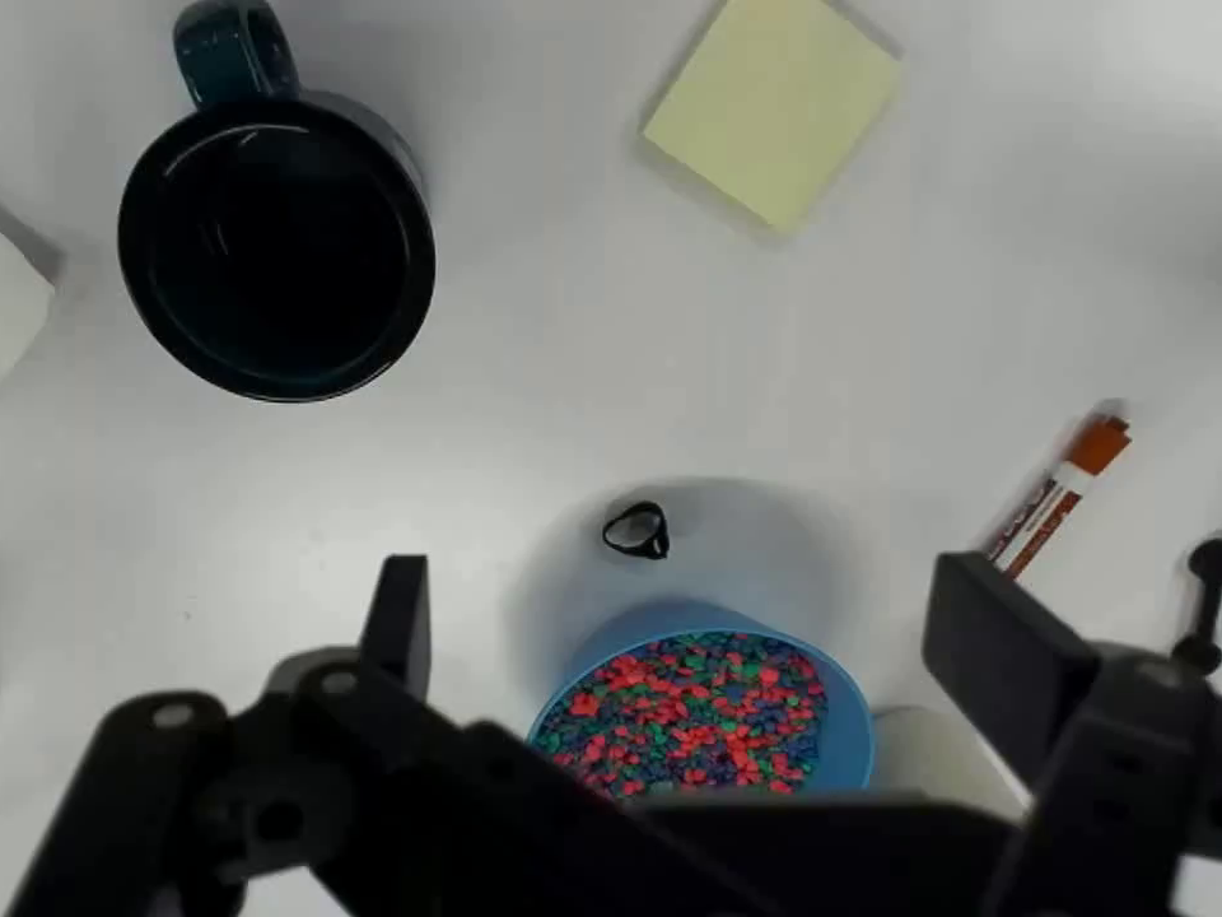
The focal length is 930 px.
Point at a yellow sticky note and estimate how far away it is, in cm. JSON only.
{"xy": [777, 97], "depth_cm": 38.0}
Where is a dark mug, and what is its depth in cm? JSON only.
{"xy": [274, 214], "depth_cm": 38.7}
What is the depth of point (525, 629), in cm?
50.7
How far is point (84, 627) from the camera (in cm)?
49.1
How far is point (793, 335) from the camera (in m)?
0.43
